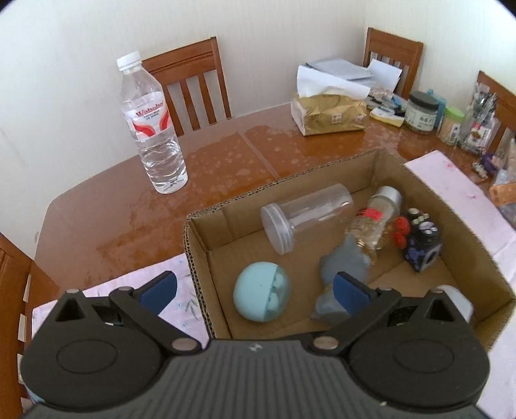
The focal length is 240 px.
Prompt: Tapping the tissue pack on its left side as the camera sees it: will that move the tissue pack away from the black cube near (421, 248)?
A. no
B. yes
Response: A. no

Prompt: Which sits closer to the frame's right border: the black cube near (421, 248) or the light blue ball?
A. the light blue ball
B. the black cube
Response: B. the black cube

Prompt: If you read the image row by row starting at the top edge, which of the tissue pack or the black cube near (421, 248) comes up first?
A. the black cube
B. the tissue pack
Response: B. the tissue pack

